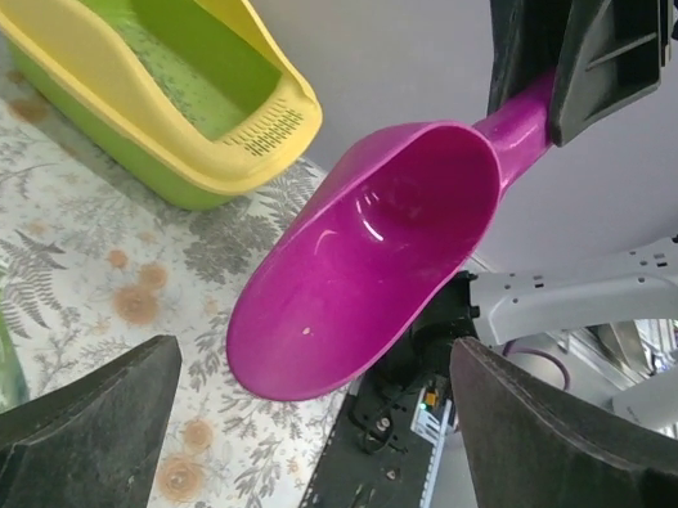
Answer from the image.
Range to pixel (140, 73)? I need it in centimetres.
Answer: 54.3 centimetres
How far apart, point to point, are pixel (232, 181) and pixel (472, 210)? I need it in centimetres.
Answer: 42.3 centimetres
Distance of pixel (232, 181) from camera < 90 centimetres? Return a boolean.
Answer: true
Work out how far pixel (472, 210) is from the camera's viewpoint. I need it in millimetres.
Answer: 201 millimetres
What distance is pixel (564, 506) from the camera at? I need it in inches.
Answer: 3.1 inches
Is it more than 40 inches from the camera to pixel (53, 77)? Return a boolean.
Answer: false
